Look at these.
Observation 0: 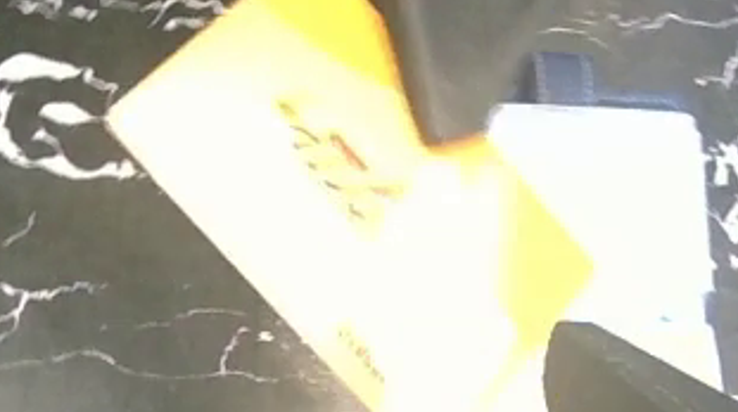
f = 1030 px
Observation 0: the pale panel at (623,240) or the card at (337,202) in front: The card
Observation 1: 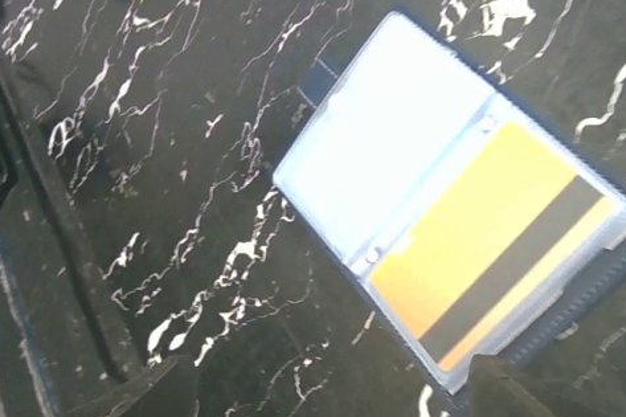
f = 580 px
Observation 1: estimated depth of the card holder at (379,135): 24.7cm
